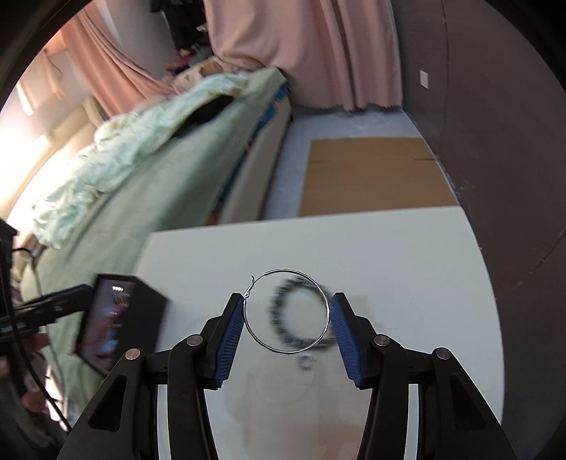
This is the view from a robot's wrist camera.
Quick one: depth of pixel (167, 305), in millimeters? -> ~220 mm.
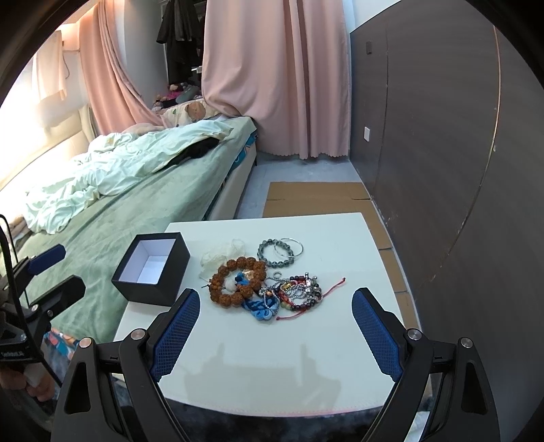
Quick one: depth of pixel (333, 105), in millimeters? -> ~1339 mm.
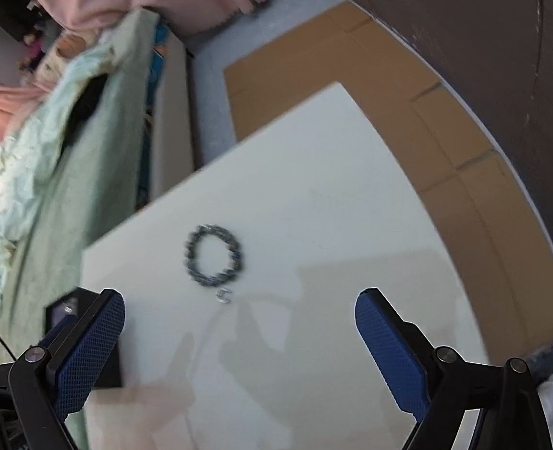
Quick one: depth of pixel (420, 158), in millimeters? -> ~647 mm.
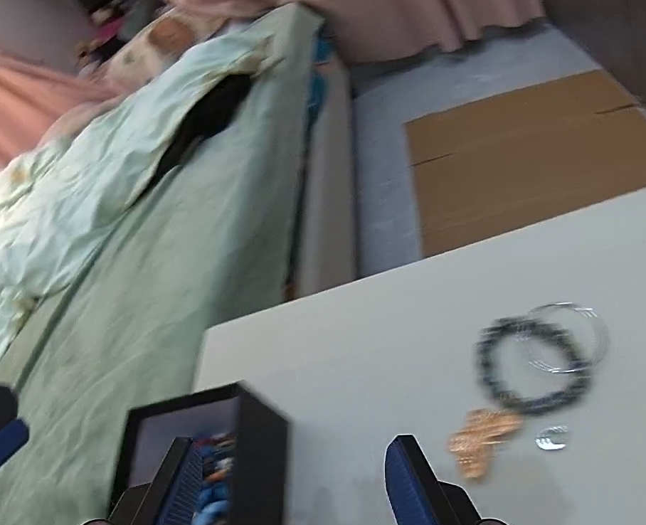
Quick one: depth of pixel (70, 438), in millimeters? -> ~384 mm.
